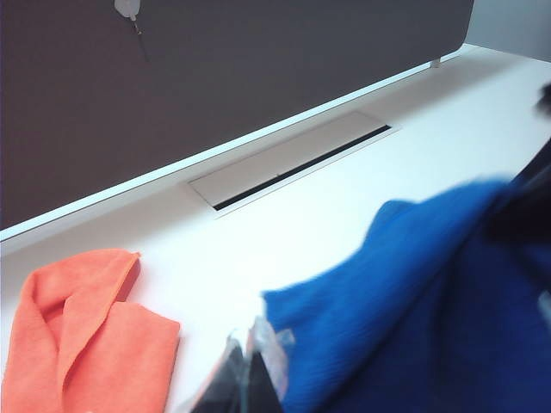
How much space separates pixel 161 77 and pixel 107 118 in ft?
0.301

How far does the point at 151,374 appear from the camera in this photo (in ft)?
1.138

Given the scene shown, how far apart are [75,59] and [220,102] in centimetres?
21.3

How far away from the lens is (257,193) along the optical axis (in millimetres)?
580

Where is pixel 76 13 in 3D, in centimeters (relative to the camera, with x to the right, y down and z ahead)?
(-23.3, -21.9, 44.2)

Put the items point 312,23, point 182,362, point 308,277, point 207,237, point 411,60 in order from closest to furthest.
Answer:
point 182,362, point 308,277, point 207,237, point 312,23, point 411,60

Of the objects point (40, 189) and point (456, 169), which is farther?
point (456, 169)

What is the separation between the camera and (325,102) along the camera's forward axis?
0.765 meters

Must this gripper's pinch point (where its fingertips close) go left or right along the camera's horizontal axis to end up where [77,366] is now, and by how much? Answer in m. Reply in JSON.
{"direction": "left", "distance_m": 0.177}

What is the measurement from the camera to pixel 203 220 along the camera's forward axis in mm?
537

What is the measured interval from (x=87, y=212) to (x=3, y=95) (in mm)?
188

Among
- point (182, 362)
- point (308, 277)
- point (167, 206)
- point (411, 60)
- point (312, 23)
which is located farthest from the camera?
point (411, 60)

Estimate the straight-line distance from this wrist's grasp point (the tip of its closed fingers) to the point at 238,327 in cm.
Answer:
32.0

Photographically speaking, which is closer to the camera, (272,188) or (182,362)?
(182,362)

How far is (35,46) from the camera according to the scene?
1.421ft

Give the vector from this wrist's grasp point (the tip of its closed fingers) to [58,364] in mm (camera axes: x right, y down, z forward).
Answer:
(-193, 104, 259)

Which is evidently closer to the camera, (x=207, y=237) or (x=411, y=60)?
(x=207, y=237)

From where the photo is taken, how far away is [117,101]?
0.519 metres

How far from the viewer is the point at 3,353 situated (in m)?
0.391

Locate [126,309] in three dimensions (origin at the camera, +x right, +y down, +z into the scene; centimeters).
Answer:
(-15.5, 10.1, 39.0)

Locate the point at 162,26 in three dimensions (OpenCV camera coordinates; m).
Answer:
(-0.155, -0.234, 0.507)

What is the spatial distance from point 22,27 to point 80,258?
25.9cm

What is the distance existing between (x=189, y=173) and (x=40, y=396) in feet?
1.231

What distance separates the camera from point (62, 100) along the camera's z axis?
477 mm

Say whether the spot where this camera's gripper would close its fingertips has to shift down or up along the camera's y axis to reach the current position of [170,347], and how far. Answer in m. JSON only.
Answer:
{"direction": "down", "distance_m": 0.093}

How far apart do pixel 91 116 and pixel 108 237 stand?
0.522 ft

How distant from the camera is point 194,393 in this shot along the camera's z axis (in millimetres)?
350
